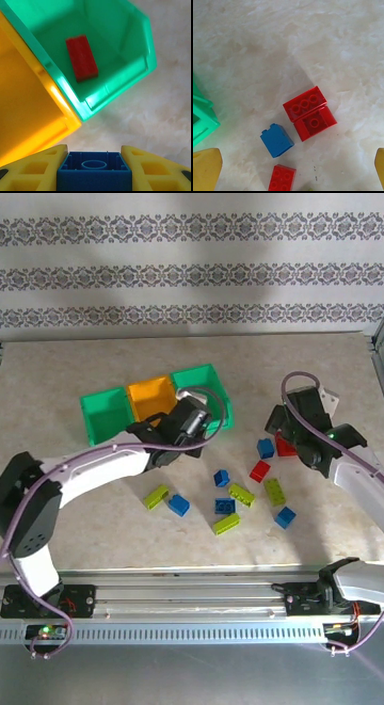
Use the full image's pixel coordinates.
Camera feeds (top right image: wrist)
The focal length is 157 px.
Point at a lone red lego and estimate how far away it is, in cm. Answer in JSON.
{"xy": [281, 177], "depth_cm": 22.5}
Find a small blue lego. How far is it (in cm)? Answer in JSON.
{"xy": [277, 140], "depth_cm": 22.9}
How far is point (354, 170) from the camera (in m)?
0.229
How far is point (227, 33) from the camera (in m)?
0.341
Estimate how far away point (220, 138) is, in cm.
27.8
